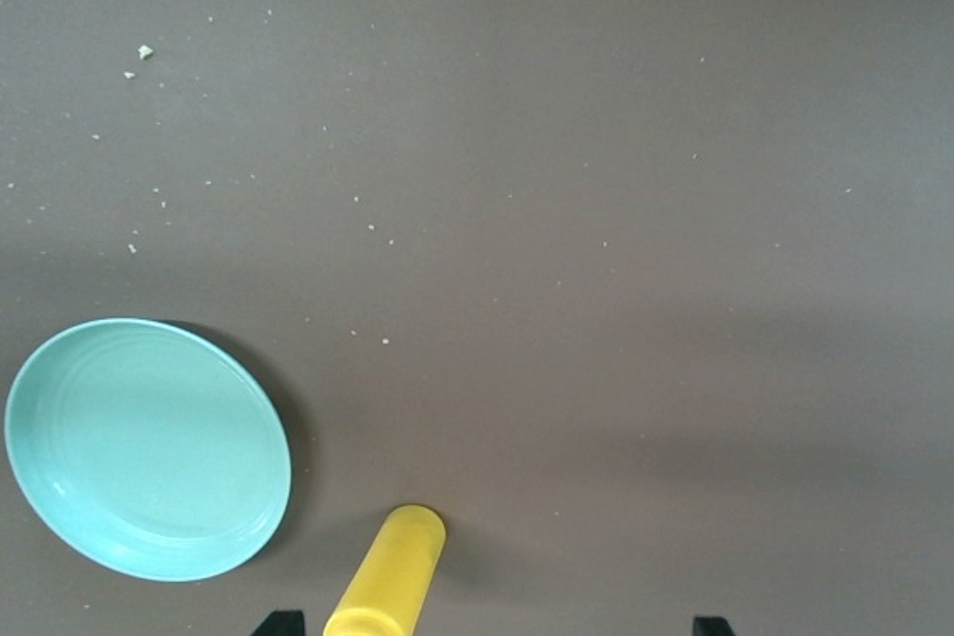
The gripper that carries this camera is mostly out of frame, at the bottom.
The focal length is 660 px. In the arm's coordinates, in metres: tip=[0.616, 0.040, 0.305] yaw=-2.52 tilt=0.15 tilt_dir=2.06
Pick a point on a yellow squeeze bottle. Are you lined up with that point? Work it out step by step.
Yellow squeeze bottle: at (371, 624)
Spot straight below the gripper: (537, 362)
Error right in the image ~ -0.090 m
Error up in the image ~ -0.120 m
Image right, in the arm's axes = (cos(yaw), sin(yaw)) = (cos(-2.52), sin(-2.52)) = (-0.813, -0.582)
Image up, in the arm's axes = (-sin(yaw), cos(yaw)) = (0.582, -0.813)
Move = error right * image right + error up * image up = -0.090 * (-0.813, -0.582) + (-0.120) * (0.582, -0.813) = (0.003, 0.150) m
Target = tip + move = (0.616, 0.040) + (0.003, 0.150) = (0.619, 0.190) m
Length of the move = sqrt(0.003**2 + 0.150**2) = 0.150 m
Lined up (within 0.02 m)? 0.150 >= 0.02, so no
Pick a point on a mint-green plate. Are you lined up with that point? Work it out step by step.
Mint-green plate: at (148, 454)
Spot straight below the gripper: (537, 362)
Error right in the image ~ -0.286 m
Error up in the image ~ -0.068 m
Image right, in the arm's axes = (cos(yaw), sin(yaw)) = (cos(-2.52), sin(-2.52)) = (-0.813, -0.582)
Image up, in the arm's axes = (-sin(yaw), cos(yaw)) = (0.582, -0.813)
Move = error right * image right + error up * image up = -0.286 * (-0.813, -0.582) + (-0.068) * (0.582, -0.813) = (0.193, 0.222) m
Target = tip + move = (0.616, 0.040) + (0.193, 0.222) = (0.809, 0.262) m
Length of the move = sqrt(0.193**2 + 0.222**2) = 0.294 m
Lined up (within 0.02 m)? 0.294 >= 0.02, so no
